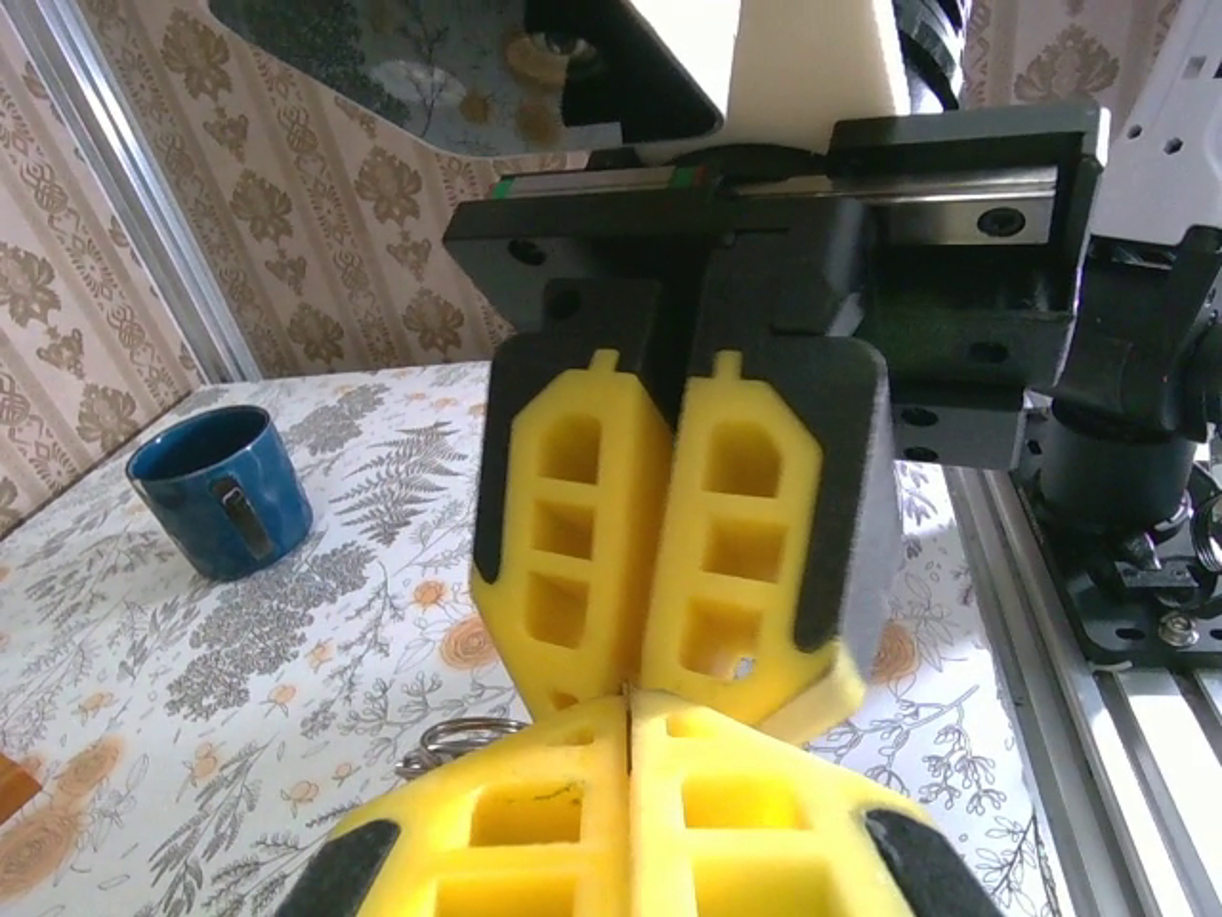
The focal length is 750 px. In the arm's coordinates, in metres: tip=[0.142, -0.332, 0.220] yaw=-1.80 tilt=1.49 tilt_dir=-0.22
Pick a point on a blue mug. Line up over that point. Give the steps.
Blue mug: pixel (218, 482)
Going straight down, the gripper lands: below the image
Gap right in the image: about -0.265 m
Gap up in the image: about 0.309 m
Image right, in the arm's axes = (cos(yaw), sin(yaw)) = (cos(-1.80), sin(-1.80)) = (-0.227, -0.974)
Image up, in the arm's axes = (-sin(yaw), cos(yaw)) = (0.974, -0.227)
Move = gap right * image right + gap up * image up = -0.265 * (-0.227, -0.974) + 0.309 * (0.974, -0.227) = (0.361, 0.188) m
New position = tip + move = (0.142, -0.332) + (0.361, 0.188) = (0.503, -0.144) m
Length of the move = sqrt(0.361^2 + 0.188^2) = 0.407 m
Lined up to begin with (within 0.02 m)? 0.407 >= 0.02, so no
